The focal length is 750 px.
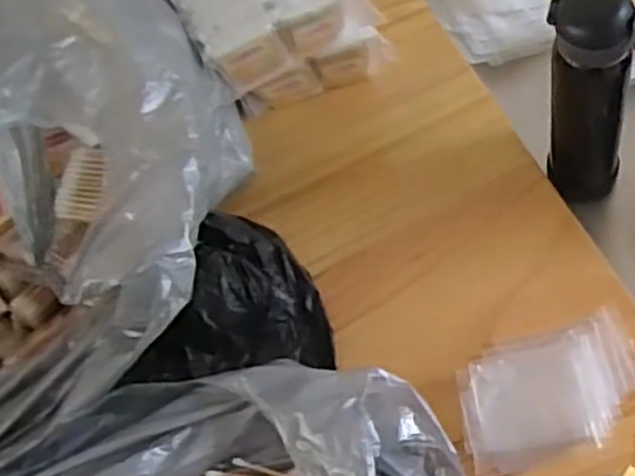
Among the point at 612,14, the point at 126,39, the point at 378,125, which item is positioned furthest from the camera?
the point at 378,125

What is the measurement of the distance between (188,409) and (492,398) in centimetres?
21.7

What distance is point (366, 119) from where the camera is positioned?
744 millimetres

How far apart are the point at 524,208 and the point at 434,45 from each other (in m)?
0.209

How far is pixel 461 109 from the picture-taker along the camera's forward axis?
0.717 meters

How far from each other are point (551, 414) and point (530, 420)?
1.6 centimetres

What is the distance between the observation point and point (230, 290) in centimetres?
61.0

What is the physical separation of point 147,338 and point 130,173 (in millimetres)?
113

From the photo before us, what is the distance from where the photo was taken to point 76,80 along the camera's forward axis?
0.591 metres

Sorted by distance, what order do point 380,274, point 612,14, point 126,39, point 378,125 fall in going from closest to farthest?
point 612,14 → point 126,39 → point 380,274 → point 378,125

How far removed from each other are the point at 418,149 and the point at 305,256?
15.1 centimetres

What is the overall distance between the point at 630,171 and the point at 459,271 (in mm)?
212

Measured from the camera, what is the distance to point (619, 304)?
0.564m

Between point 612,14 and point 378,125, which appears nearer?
point 612,14

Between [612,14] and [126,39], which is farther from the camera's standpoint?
[126,39]

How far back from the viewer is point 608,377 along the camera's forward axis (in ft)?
1.737

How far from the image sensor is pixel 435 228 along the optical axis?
0.676 m

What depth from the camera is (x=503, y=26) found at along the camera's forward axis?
0.754 metres

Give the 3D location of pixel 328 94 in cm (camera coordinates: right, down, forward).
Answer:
(1.6, -14.1, 76.5)

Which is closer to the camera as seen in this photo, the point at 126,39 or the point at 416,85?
the point at 126,39

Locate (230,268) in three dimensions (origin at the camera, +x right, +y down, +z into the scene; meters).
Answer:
(-0.060, 0.024, 0.614)

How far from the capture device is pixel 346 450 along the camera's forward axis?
0.479 metres

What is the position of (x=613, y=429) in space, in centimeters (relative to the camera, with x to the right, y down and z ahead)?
(21.5, 14.1, 50.9)
